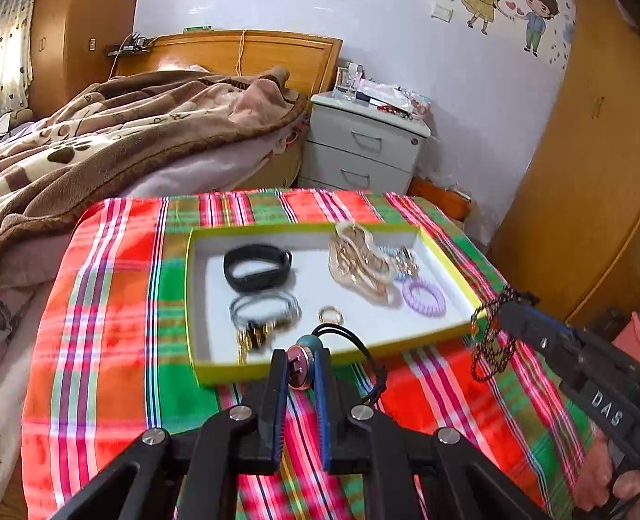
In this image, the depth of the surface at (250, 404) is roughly 80 mm.
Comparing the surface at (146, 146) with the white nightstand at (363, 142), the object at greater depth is the white nightstand at (363, 142).
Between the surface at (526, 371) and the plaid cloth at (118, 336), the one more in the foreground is the plaid cloth at (118, 336).
